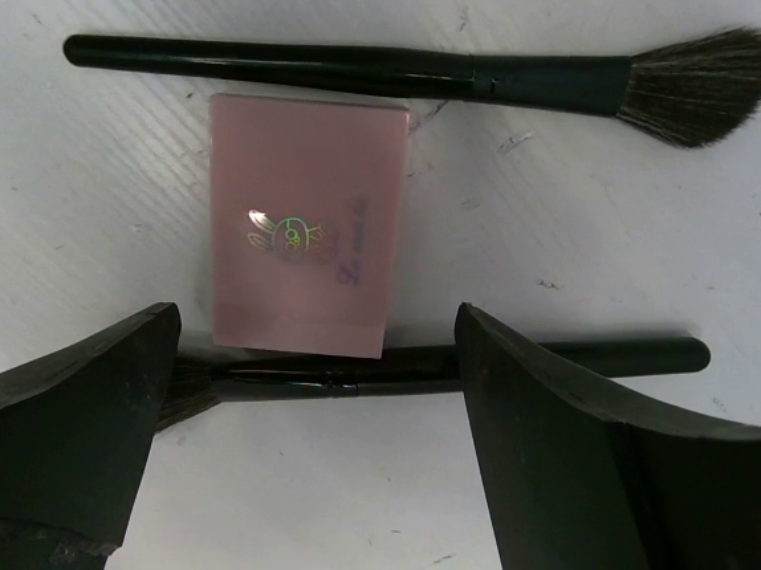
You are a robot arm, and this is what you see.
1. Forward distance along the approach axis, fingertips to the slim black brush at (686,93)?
1.4 inches.
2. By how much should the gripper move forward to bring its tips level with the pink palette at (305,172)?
1.0 inches.
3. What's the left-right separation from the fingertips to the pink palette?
Left: 0.1 inches.
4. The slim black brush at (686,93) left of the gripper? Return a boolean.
False
